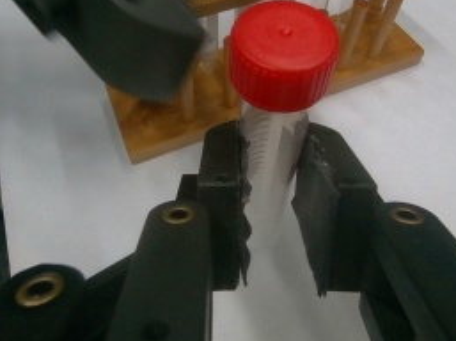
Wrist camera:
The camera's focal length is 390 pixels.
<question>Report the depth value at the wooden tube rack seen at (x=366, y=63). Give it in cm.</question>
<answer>29.2 cm</answer>
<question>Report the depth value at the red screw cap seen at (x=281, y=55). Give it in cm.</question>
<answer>5.5 cm</answer>
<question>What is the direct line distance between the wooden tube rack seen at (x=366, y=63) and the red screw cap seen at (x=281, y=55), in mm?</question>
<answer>259 mm</answer>
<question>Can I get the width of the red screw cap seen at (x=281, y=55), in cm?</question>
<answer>1.6 cm</answer>
